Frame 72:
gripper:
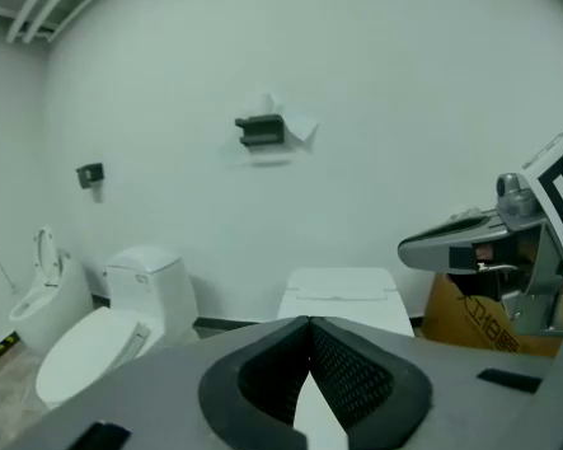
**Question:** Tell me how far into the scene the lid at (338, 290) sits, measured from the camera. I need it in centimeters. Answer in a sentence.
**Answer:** From the lens, the lid at (338, 290) is about 62.4 cm away.

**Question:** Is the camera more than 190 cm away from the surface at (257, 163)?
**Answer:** No.

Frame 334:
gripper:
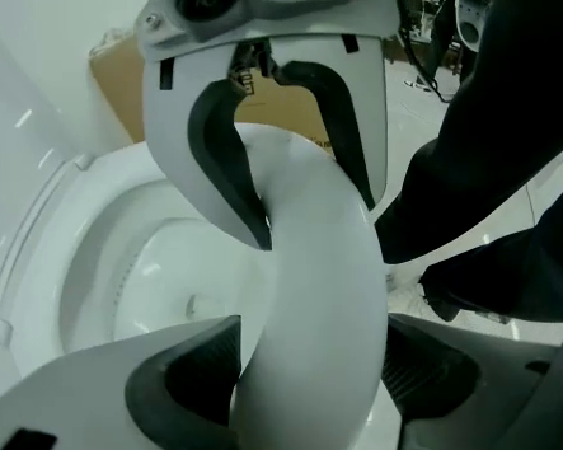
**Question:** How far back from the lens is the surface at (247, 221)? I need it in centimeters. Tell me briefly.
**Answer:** The surface at (247, 221) is at a depth of 10.7 cm.

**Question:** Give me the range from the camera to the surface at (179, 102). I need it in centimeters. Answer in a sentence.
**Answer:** From the lens, the surface at (179, 102) is about 6.9 cm away.

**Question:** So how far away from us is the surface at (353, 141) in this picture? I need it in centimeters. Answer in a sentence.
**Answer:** Seen from the camera, the surface at (353, 141) lies at a depth of 8.5 cm.

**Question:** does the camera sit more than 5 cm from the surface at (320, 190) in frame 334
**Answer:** Yes.

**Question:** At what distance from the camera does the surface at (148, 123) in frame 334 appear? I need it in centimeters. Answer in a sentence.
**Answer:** Seen from the camera, the surface at (148, 123) in frame 334 lies at a depth of 7.5 cm.

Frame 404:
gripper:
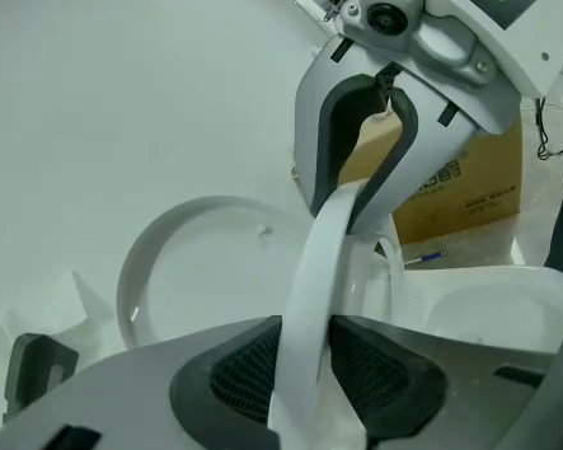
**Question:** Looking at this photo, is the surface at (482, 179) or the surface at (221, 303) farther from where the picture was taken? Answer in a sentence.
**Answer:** Of the surface at (482, 179) and the surface at (221, 303), the camera is farther from the surface at (482, 179).

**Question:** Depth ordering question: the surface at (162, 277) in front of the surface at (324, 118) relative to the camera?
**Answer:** No.

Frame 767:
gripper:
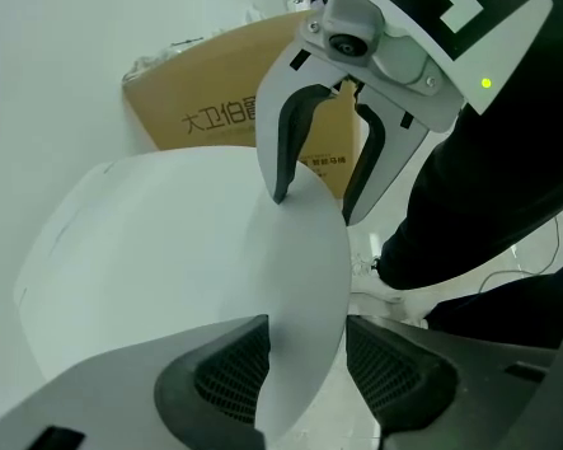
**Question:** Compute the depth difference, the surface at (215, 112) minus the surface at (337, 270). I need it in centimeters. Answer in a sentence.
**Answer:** The depth of the surface at (215, 112) exceeds that of the surface at (337, 270) by 45.8 cm.

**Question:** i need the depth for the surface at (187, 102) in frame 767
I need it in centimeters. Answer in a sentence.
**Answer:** Looking through the camera, the surface at (187, 102) in frame 767 is about 55.5 cm away.

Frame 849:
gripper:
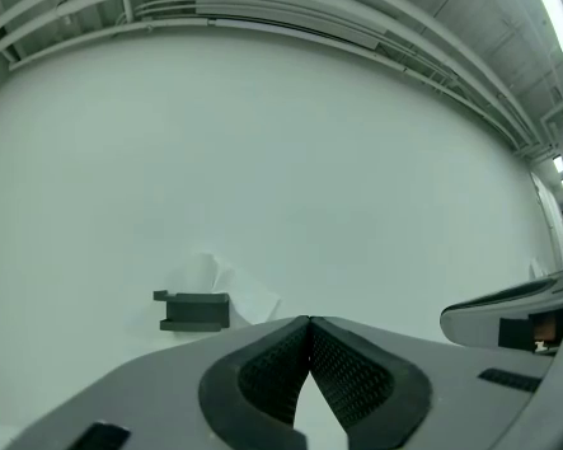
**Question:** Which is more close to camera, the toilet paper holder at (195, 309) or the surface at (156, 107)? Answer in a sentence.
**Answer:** Between the toilet paper holder at (195, 309) and the surface at (156, 107), the lens is nearest to the toilet paper holder at (195, 309).

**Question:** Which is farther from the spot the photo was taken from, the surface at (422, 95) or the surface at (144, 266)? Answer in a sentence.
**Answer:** Comparing how far the surface at (422, 95) and the surface at (144, 266) are from the camera, the farther is the surface at (422, 95).

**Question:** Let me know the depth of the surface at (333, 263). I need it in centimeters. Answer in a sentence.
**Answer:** The estimated depth of the surface at (333, 263) from the camera is 58.9 cm.

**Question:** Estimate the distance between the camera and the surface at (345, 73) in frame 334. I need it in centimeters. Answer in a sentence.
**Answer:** The surface at (345, 73) in frame 334 appears at a camera distance of 6.3 cm.

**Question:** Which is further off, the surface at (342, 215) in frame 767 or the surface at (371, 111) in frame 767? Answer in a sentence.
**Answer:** Between the surface at (342, 215) in frame 767 and the surface at (371, 111) in frame 767, the one lying at greater depth is the surface at (342, 215) in frame 767.

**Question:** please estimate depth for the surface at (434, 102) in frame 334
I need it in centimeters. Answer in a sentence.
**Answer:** The surface at (434, 102) in frame 334 is at a depth of 107.2 cm.

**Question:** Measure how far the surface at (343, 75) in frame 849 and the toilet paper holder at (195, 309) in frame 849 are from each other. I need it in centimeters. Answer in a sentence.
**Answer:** The toilet paper holder at (195, 309) in frame 849 lies at a distance from the surface at (343, 75) in frame 849 of about 129.9 cm.

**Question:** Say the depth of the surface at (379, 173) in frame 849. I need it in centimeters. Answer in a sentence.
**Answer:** The surface at (379, 173) in frame 849 appears at a camera distance of 73.1 cm.

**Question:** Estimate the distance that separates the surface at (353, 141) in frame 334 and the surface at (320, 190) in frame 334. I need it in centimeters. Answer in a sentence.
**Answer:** The surface at (353, 141) in frame 334 and the surface at (320, 190) in frame 334 are 2.9 cm apart.

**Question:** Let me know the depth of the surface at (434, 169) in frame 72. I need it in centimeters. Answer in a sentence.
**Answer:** Seen from the camera, the surface at (434, 169) in frame 72 lies at a depth of 63.2 cm.

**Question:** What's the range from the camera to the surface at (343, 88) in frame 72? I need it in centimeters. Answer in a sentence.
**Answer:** In camera coordinates, the surface at (343, 88) in frame 72 has a depth of 61.4 cm.

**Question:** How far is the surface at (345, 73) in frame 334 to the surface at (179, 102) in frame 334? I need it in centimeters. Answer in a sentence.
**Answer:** The distance from the surface at (345, 73) in frame 334 to the surface at (179, 102) in frame 334 is 6.9 cm.

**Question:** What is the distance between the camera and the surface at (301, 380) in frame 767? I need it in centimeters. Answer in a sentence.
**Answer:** Relative to the camera, the surface at (301, 380) in frame 767 sits at a depth of 8.4 cm.

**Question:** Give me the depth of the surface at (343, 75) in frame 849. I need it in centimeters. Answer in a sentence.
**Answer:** The distance from the camera to the surface at (343, 75) in frame 849 is 90.2 cm.

